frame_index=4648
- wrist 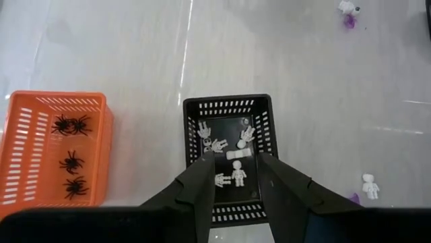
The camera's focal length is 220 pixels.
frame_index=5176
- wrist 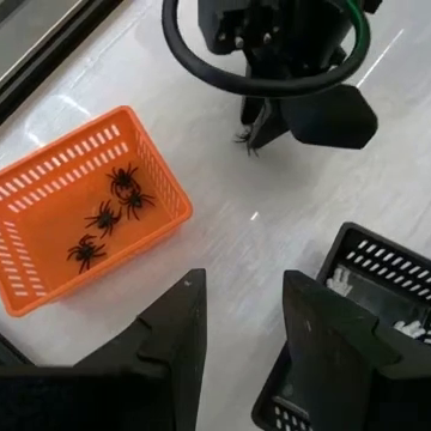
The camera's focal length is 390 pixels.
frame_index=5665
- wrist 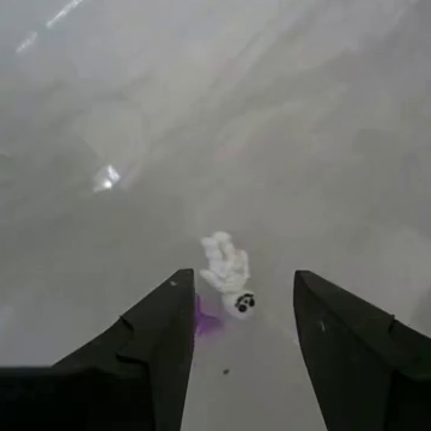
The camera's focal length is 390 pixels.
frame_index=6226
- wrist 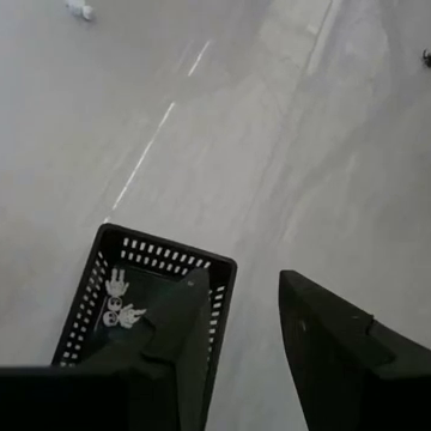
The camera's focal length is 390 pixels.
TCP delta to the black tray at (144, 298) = left by 7 cm, down by 12 cm and forward by 19 cm
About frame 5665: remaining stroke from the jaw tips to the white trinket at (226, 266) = 5 cm
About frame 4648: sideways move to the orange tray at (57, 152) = left by 23 cm
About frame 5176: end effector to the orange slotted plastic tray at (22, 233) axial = 22 cm
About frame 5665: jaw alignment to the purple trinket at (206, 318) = left by 1 cm and down by 4 cm
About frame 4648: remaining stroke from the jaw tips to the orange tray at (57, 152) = 17 cm
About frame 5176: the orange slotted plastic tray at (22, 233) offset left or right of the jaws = left by 18 cm
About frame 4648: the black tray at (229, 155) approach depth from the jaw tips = 18 cm
